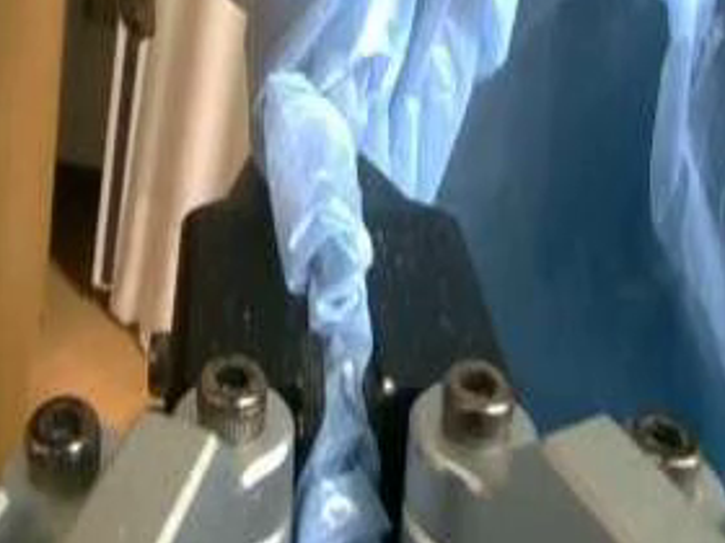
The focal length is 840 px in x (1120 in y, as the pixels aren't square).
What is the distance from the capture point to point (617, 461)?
8.0 centimetres

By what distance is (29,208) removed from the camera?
0.435 metres

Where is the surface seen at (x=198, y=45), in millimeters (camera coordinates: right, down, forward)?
(-100, -103, 496)

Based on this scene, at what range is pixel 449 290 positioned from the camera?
11.1 cm

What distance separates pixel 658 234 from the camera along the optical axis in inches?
8.37

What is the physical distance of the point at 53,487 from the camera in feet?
0.285

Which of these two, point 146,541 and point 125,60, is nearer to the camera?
point 146,541

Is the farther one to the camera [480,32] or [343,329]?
[480,32]

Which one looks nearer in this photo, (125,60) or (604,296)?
(604,296)

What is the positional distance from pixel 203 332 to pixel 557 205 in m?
0.120

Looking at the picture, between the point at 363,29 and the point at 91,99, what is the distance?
563 mm

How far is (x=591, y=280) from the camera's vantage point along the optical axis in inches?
8.49

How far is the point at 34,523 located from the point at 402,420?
4.2 centimetres

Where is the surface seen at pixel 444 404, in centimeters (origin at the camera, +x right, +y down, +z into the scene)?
(0.8, 1.1, 9.4)

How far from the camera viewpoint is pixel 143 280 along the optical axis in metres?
0.590

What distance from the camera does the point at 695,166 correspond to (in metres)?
0.206

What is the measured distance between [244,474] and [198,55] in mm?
435
